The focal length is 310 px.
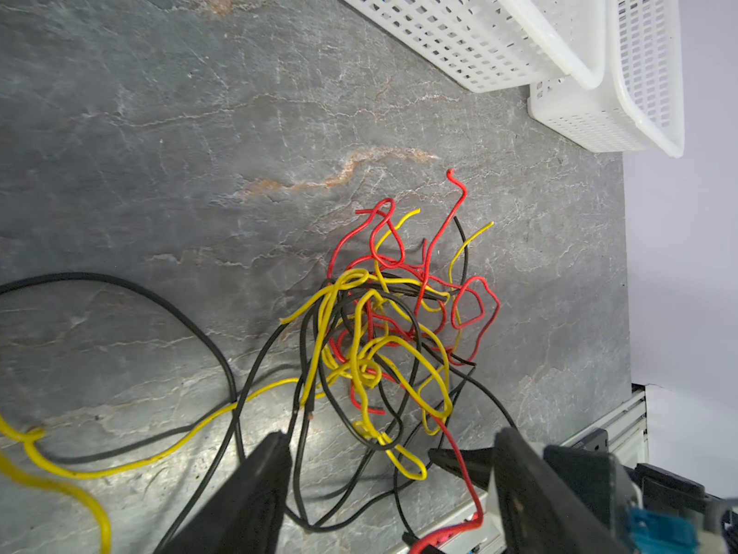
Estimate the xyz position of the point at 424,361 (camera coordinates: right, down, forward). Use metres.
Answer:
(0.040, 0.056, 0.220)

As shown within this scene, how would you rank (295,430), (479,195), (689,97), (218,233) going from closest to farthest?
(218,233) → (295,430) → (479,195) → (689,97)

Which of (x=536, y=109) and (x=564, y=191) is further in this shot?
(x=564, y=191)

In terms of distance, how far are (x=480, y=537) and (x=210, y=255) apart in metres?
0.343

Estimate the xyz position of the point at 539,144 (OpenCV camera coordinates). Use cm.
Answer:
(22.0, -15.9, 38.6)

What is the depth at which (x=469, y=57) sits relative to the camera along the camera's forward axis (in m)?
0.246

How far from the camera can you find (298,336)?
8.11 inches

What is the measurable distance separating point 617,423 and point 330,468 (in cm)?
53.9

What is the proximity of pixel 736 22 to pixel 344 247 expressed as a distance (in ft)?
2.565

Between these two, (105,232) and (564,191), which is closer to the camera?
(105,232)

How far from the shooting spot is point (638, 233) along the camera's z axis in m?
0.564

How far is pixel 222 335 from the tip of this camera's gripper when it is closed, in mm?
125

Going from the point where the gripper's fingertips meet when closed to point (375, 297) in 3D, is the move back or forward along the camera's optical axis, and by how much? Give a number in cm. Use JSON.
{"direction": "forward", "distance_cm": 12.5}

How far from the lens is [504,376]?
327mm

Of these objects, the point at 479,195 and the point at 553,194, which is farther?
the point at 553,194

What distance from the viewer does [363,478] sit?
22.9 centimetres

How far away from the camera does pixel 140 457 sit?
0.530ft

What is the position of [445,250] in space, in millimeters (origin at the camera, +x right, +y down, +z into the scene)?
(72, -23, 284)

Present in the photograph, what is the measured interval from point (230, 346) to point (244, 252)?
5.1cm

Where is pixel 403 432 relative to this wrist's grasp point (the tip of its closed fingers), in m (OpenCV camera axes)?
(0.023, 0.066, 0.154)

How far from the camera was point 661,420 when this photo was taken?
564 mm

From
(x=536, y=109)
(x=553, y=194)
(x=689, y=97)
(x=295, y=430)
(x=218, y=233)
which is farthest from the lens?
(x=689, y=97)

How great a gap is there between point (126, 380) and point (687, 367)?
2.566 ft

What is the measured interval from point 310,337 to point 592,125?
395 mm

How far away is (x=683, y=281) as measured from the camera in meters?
0.519

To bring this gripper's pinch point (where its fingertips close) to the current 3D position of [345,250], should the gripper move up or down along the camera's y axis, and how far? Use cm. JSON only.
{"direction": "up", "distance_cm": 6.8}

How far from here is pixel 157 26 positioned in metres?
0.169
